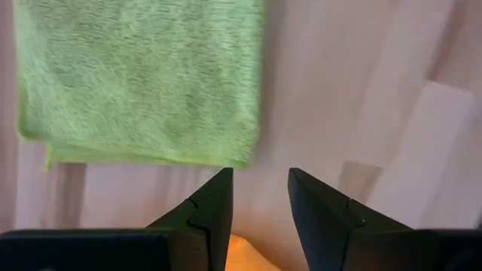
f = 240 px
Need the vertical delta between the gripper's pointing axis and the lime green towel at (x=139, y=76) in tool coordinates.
0.039 m up
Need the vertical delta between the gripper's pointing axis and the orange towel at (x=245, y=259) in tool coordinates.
0.077 m down
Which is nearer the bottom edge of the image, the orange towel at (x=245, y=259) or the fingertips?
the orange towel at (x=245, y=259)
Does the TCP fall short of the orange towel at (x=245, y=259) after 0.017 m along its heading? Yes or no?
yes
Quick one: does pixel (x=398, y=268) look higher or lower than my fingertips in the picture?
lower
